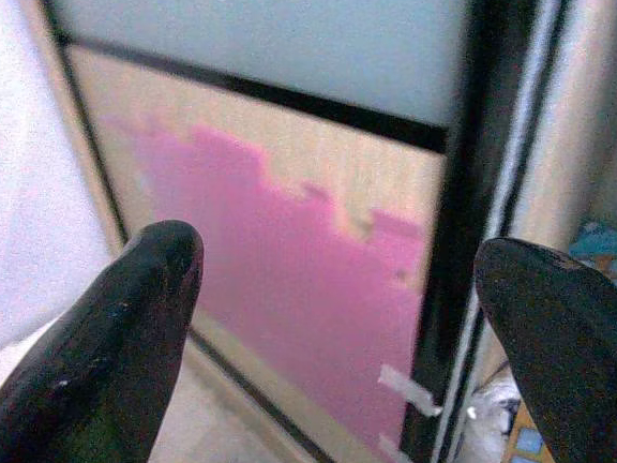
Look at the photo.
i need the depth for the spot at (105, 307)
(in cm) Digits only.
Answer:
6.6
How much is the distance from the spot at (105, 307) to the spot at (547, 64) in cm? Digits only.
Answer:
27.2
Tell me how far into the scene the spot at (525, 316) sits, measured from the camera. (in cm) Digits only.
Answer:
8.3
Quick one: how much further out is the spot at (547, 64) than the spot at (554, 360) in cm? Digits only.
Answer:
17.4
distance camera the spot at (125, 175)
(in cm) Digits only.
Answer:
81.0
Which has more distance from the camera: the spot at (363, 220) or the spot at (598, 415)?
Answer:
spot at (363, 220)
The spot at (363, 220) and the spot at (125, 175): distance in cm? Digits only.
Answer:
58.4
